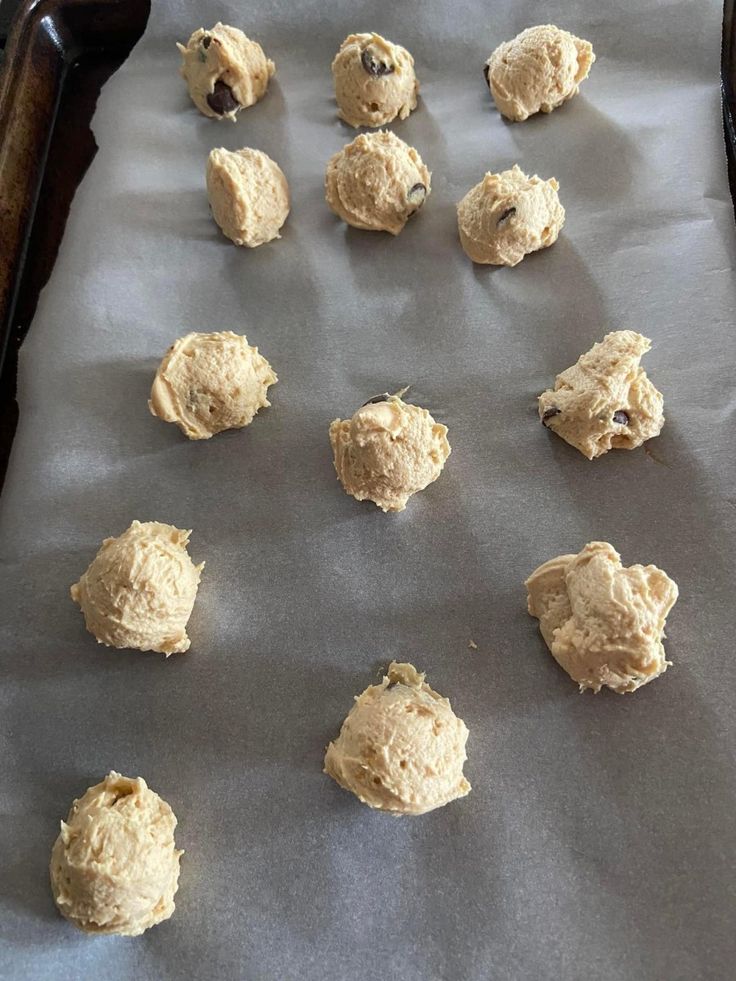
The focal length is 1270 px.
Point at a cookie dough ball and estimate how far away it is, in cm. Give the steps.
Location: (116, 858)
Endpoints: (108, 932), (126, 778)
Size in pixels = sqrt((126 - 108)^2 + (932 - 778)^2) = 155 px
Actual size: about 4.2 cm
Distance = focal length * actual size / size in pixels = 1270 * 4.2 / 155 = 34.4 cm
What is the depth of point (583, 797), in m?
0.354
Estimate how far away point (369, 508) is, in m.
0.391
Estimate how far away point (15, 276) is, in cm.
42.4
